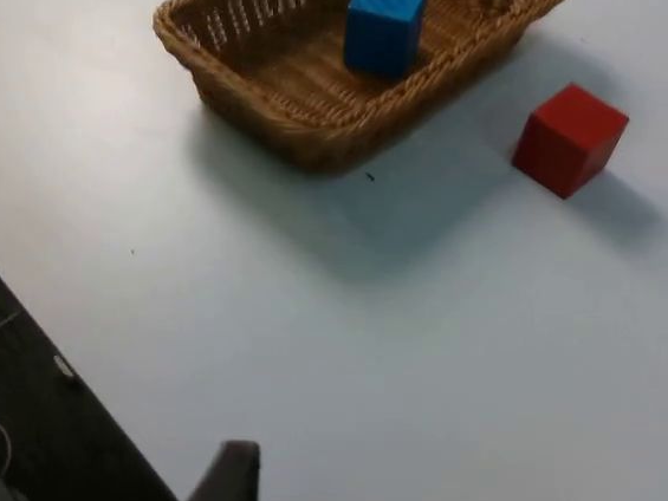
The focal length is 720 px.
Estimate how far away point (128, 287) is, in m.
0.464
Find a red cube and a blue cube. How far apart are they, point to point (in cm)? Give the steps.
Red cube: pixel (571, 135), depth: about 47.9 cm
Blue cube: pixel (382, 31), depth: about 54.0 cm
Difference in the image plane: about 14.8 cm
Depth difference = 54.0 - 47.9 = 6.1 cm
Total distance = sqrt(difference in the image plane^2 + depth difference^2) = sqrt(14.8^2 + 6.1^2) = 16.0 cm
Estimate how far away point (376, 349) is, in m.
0.440
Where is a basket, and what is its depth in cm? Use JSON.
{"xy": [261, 56], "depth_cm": 58.6}
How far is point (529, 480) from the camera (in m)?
0.394
